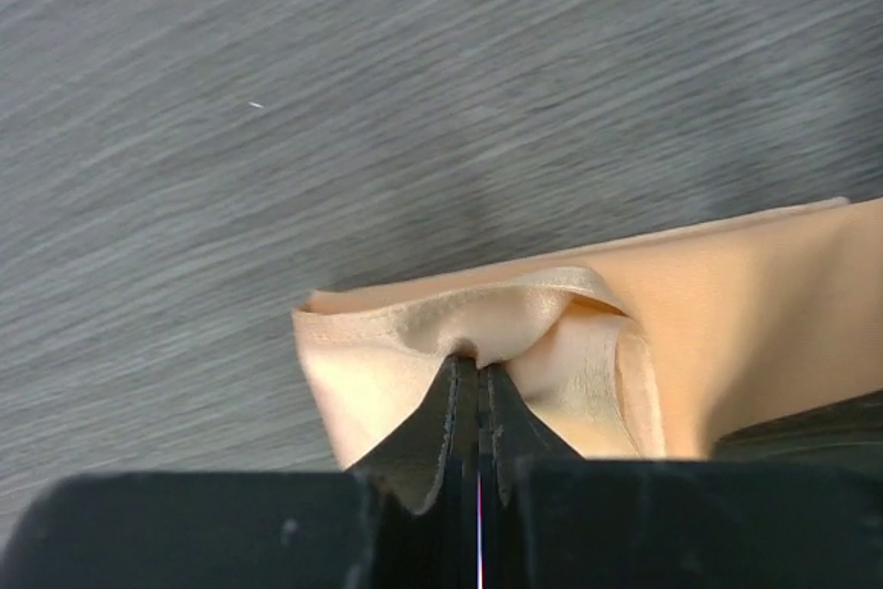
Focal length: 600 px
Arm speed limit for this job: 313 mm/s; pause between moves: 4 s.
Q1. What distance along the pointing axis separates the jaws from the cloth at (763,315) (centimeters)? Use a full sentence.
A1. Projected onto the approach axis, the distance from the fingertips to the cloth at (763,315) comes to 1.0 centimeters.

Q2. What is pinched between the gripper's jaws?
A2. A peach-coloured cloth

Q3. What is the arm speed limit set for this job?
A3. 313 mm/s

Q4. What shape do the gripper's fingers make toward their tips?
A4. Tapered, narrowing to a point

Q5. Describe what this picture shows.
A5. A dark gripper pinches a fold of peach-coloured fabric lying on a grey surface with a streaked, wood-like grain.

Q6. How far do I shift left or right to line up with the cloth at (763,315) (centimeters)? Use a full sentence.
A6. The sideways correction needed to align the end effector with the cloth at (763,315) is 7.1 centimeters right.

